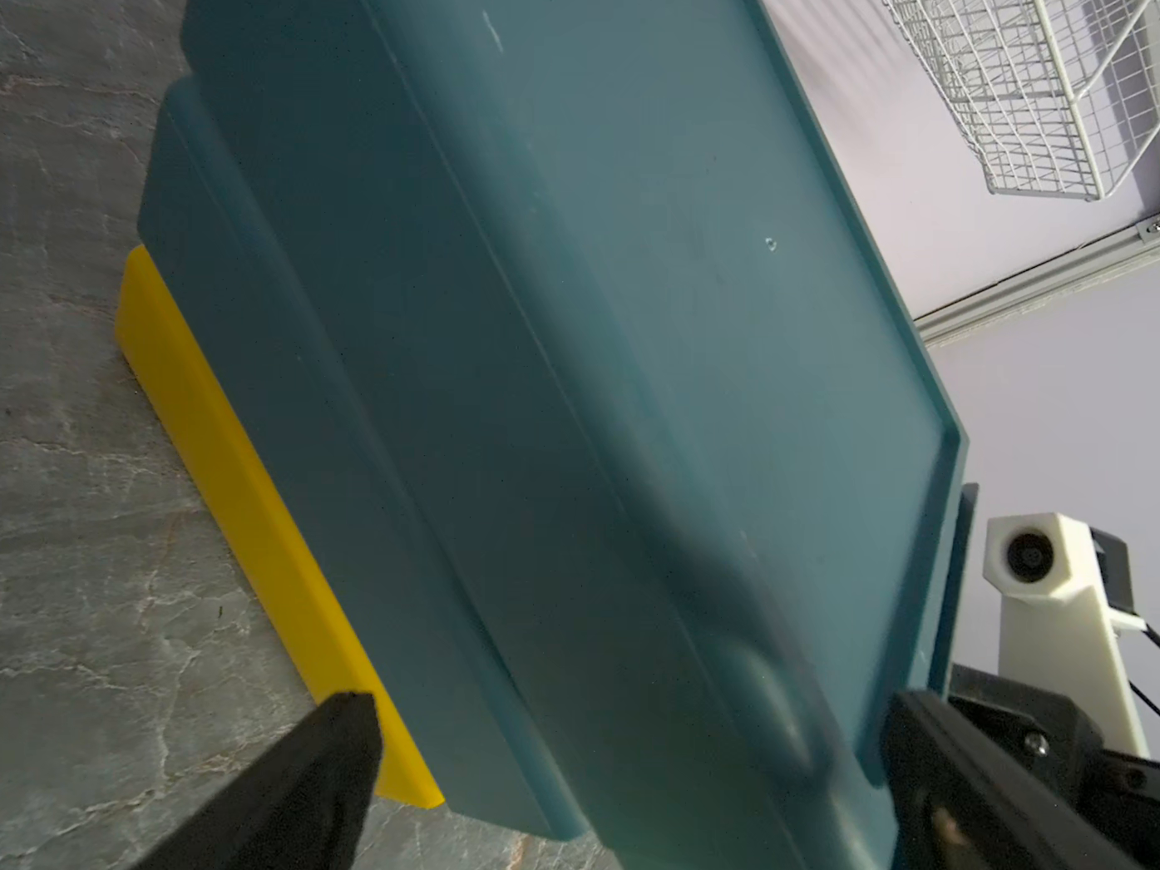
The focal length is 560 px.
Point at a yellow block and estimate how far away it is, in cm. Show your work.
Pixel: (156, 339)
Edges: (123, 279), (407, 802)
Size in the image = sqrt((407 - 123)**2 + (802 - 279)**2) = 595 px
Actual size ~ 19.7 cm
Depth = focal length * actual size / size in the image = 560 * 19.7 / 595 = 18.5 cm
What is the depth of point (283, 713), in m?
0.230
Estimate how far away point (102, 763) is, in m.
0.191
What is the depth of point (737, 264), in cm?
14.0
